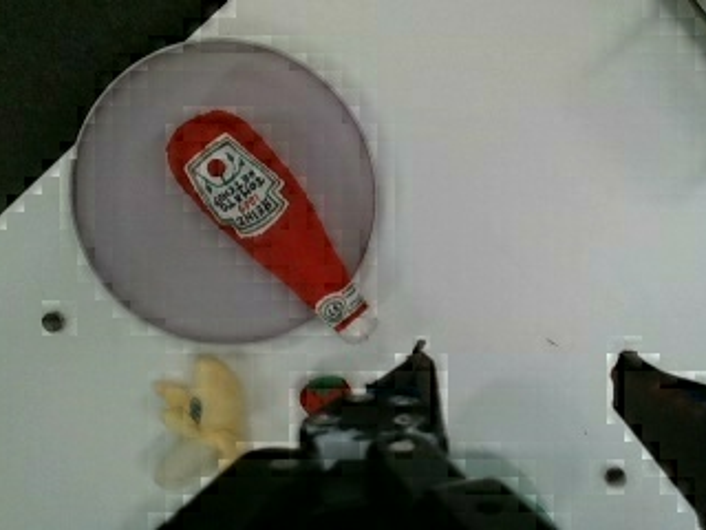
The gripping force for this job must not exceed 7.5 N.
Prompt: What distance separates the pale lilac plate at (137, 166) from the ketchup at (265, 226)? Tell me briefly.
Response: approx 4.7 inches

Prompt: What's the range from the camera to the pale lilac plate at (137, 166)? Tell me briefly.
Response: Depth: 21.6 inches.

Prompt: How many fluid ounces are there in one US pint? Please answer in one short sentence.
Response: One US pint contains 16 US fluid ounces.

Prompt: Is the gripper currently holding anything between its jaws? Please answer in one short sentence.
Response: No, the gripper's jaws are open with nothing held between them.

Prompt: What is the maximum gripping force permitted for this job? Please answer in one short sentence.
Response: The maximum permitted gripping force is 7.5 N.

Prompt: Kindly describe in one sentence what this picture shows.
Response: A red Heinz tomato ketchup bottle lies on a round, pale greyish-purple plate on a white surface, with a yellow object and a small red and green object nearby and a black open gripper at the lower edge.

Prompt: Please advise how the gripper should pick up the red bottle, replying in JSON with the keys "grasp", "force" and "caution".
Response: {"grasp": "close the jaws across the narrower part of the body, near the neck", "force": "gentle to moderate", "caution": "avoid squeezing hard and lift slowly so that the plate beneath is not dragged"}

